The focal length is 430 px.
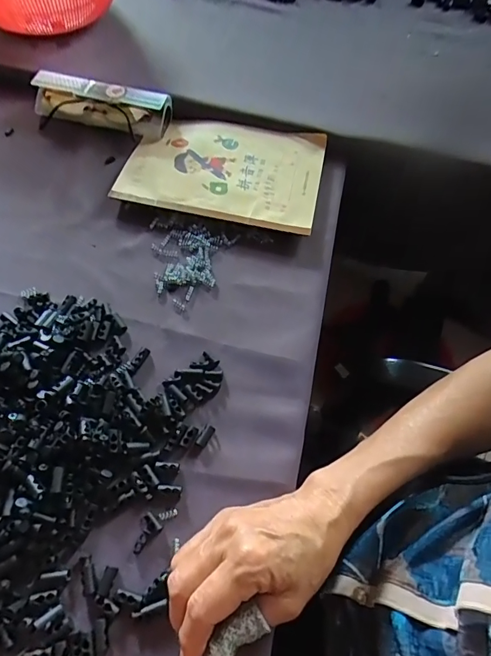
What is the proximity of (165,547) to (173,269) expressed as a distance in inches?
9.45

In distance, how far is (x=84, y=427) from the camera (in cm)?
32.8

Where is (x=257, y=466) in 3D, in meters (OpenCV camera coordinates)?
(0.009, 0.109, 0.341)

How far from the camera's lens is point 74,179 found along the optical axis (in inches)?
18.66

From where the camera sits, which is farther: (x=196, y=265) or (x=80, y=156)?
(x=80, y=156)

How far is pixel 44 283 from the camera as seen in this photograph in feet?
1.329

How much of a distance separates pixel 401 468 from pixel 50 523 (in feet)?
0.829

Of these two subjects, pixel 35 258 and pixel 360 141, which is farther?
pixel 360 141

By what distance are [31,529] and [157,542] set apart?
8.7cm

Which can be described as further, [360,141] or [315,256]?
[360,141]

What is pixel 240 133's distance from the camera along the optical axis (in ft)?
1.633

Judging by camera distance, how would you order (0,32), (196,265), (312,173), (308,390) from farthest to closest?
(0,32), (312,173), (196,265), (308,390)

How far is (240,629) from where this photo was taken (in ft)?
0.859

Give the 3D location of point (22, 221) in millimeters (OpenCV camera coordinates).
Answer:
(-230, -110, 444)

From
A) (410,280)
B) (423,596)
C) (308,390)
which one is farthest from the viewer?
(410,280)

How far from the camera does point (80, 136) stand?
0.500m

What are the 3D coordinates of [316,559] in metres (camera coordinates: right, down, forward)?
(0.045, 0.145, 0.271)

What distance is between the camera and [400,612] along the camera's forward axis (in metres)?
0.282

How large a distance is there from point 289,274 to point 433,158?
0.215 metres

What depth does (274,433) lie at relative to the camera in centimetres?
35.3

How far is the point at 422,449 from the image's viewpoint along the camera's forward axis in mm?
319

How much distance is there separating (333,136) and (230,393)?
315 millimetres

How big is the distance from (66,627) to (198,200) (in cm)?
37.0
